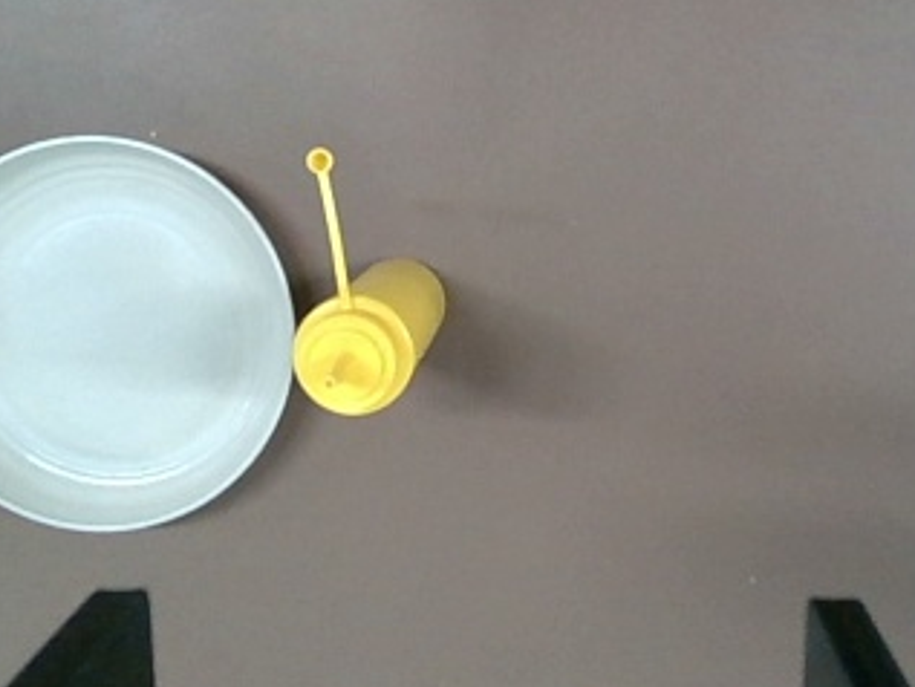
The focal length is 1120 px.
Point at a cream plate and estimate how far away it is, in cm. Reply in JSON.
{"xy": [96, 295], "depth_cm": 56.8}
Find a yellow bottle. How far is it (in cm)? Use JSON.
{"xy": [359, 347], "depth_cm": 43.1}
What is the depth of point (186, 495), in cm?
56.2
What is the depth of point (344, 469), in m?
0.583
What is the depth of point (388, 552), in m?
0.587
